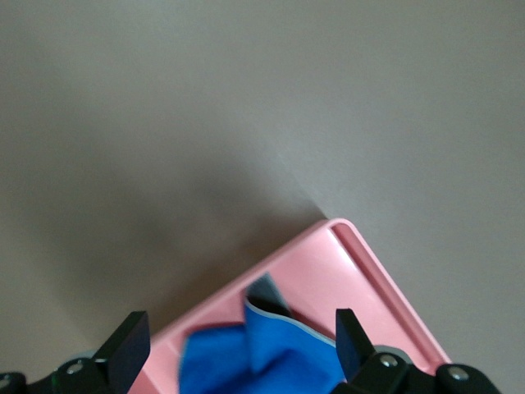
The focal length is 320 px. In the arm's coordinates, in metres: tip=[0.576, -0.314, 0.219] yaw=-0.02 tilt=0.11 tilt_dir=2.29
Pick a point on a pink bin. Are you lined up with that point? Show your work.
Pink bin: at (326, 270)
Spot straight below the gripper: (267, 240)
Error right in the picture ≈ 0.072 m
Error up in the picture ≈ -0.038 m
Picture right, in the arm's axes = (cos(yaw), sin(yaw)) = (cos(-0.02), sin(-0.02)) = (1.000, -0.020)
Picture up, in the arm's axes = (-sin(yaw), cos(yaw)) = (0.020, 1.000)
Move = error right × picture right + error up × picture up = 0.072 × (1.000, -0.020) + (-0.038) × (0.020, 1.000) = (0.071, -0.039) m
Goal = tip + move = (0.576, -0.314) + (0.071, -0.039) = (0.647, -0.353) m
Distance to move = √(0.071² + (-0.039)²) = 0.081 m
Lined up (within 0.02 m)? 0.081 ≥ 0.02, so no
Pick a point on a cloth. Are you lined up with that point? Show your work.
Cloth: at (272, 353)
Spot straight below the gripper: (267, 240)
Error right in the picture ≈ 0.006 m
Error up in the picture ≈ -0.130 m
Picture right, in the arm's axes = (cos(yaw), sin(yaw)) = (cos(-0.02), sin(-0.02)) = (1.000, -0.020)
Picture up, in the arm's axes = (-sin(yaw), cos(yaw)) = (0.020, 1.000)
Move = error right × picture right + error up × picture up = 0.006 × (1.000, -0.020) + (-0.130) × (0.020, 1.000) = (0.003, -0.130) m
Goal = tip + move = (0.576, -0.314) + (0.003, -0.130) = (0.579, -0.444) m
Distance to move = √(0.003² + (-0.130)²) = 0.130 m
Lined up (within 0.02 m)? 0.130 ≥ 0.02, so no
